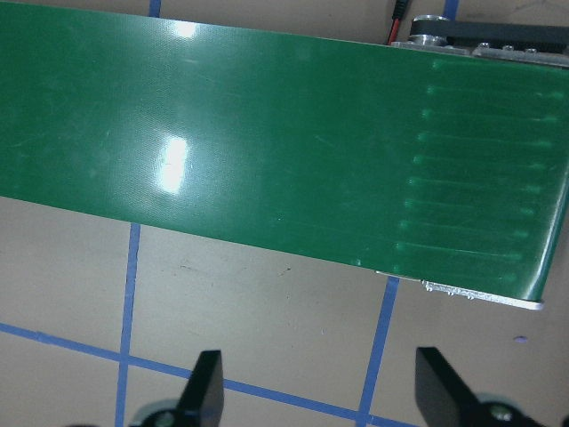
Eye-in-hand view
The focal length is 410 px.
excess range of the surface at column 14, row 376 relative to the surface at column 448, row 132	18.0cm
point-to-point distance the surface at column 14, row 376–the surface at column 346, row 370	36.3cm
the surface at column 8, row 144 camera range	32.3cm
the surface at column 346, row 370 depth	38.2cm
depth to the surface at column 242, row 166	29.5cm
